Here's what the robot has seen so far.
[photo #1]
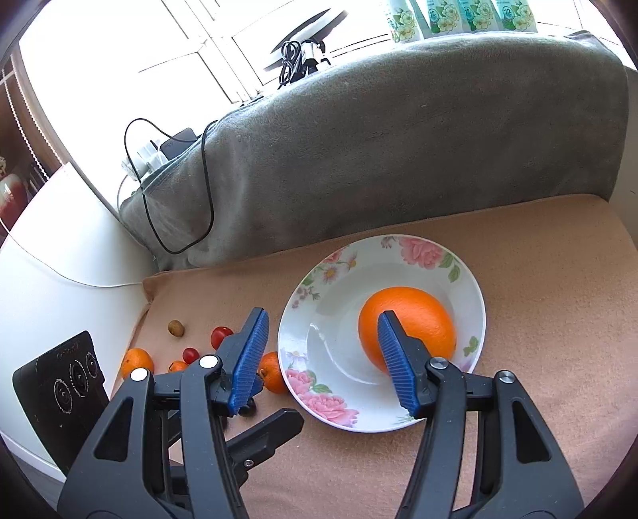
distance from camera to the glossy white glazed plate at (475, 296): 160 mm
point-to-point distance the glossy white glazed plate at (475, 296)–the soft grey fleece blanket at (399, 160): 132 mm
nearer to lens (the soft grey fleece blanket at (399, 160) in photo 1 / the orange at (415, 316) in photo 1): The orange
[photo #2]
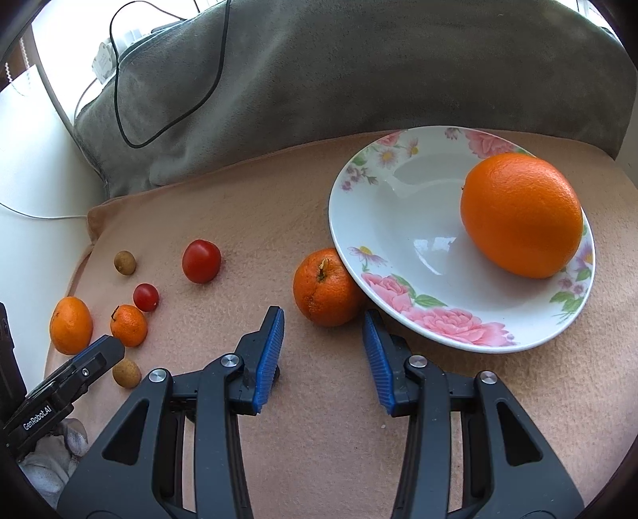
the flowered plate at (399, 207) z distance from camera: 157 mm
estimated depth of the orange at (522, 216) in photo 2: 79 mm
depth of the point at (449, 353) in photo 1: 133 mm
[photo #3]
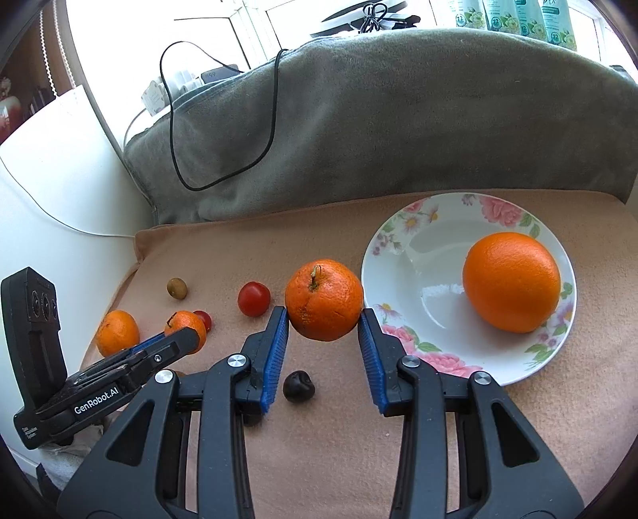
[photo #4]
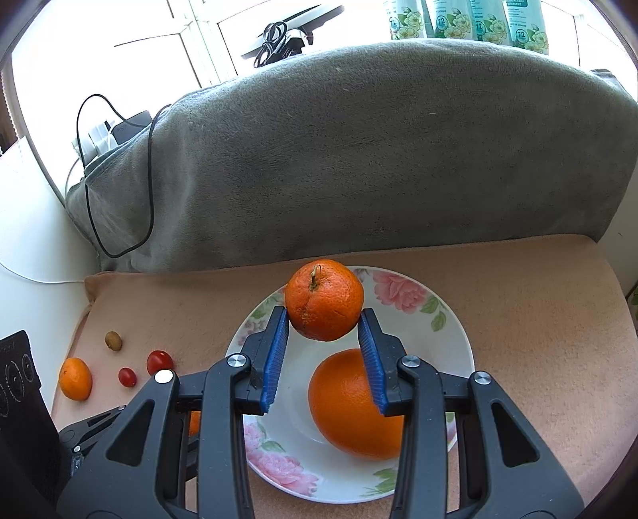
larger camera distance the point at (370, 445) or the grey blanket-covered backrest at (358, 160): The grey blanket-covered backrest at (358, 160)
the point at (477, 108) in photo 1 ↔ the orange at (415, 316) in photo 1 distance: 171 mm
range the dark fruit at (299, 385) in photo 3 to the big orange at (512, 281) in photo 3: 151 mm
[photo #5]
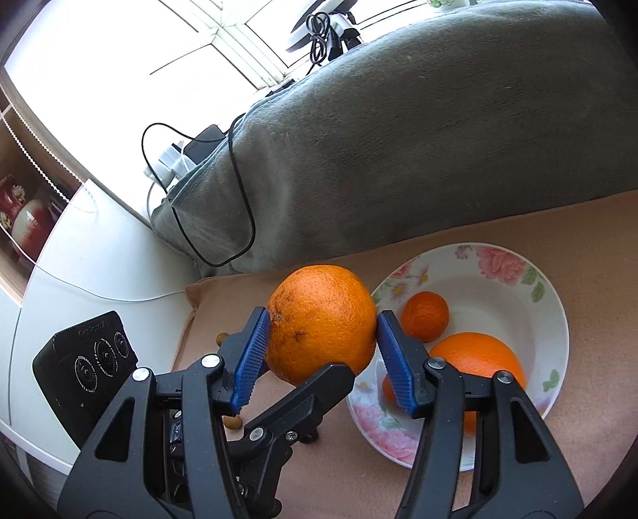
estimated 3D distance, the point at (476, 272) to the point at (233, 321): 363 mm
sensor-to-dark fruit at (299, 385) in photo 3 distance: 151 mm
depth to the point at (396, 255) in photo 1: 231 mm
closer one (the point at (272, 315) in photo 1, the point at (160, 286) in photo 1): The point at (272, 315) in photo 1
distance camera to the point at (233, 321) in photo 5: 387 mm
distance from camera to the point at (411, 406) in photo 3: 60 mm
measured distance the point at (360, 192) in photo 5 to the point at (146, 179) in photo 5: 494 mm
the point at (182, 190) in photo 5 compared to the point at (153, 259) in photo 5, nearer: The point at (182, 190) in photo 5
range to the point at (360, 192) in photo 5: 192 mm
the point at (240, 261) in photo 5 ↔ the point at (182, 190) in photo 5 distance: 171 mm
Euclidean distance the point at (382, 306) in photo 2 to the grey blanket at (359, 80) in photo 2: 177 mm
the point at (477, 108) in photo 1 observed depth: 144 mm
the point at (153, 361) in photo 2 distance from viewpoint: 145 mm
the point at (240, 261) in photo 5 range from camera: 397 mm
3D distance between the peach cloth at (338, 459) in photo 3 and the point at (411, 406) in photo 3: 105 mm
